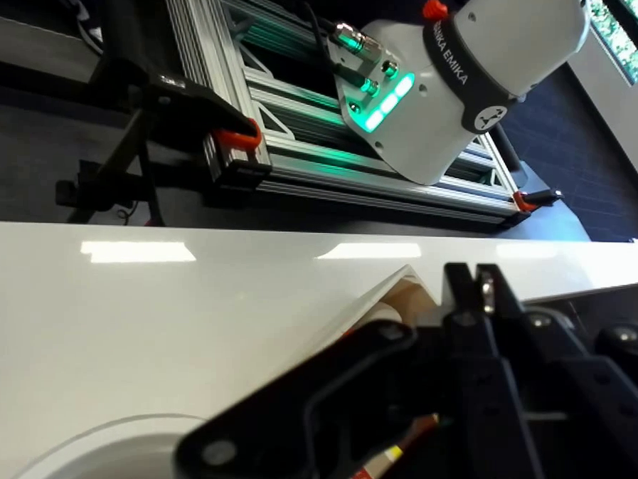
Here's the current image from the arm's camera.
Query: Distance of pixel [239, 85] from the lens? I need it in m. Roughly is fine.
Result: 0.47
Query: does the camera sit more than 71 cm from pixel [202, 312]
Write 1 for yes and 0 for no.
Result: 0
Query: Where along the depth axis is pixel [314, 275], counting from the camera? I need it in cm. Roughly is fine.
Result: 41
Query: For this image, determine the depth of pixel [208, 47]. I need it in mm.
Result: 476
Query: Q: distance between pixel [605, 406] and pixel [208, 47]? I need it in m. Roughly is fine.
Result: 0.46
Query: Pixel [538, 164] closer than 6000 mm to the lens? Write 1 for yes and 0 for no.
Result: 1
